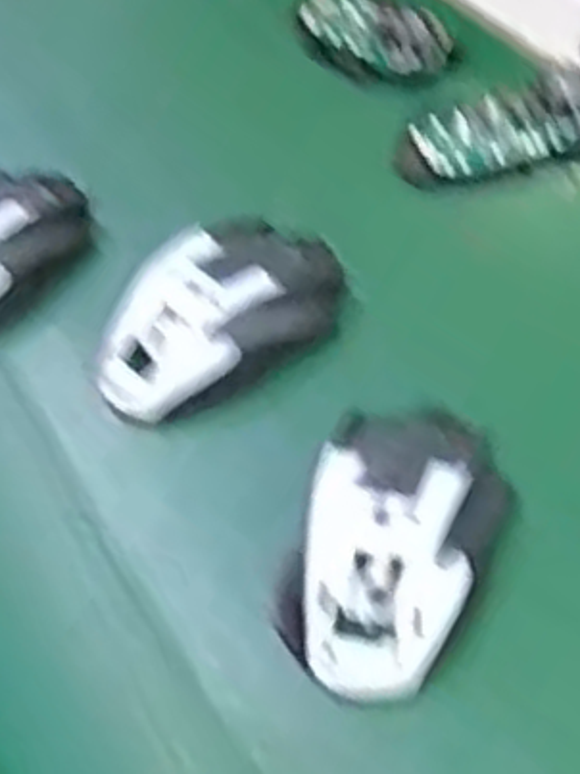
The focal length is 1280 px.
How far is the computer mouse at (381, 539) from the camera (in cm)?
45.8
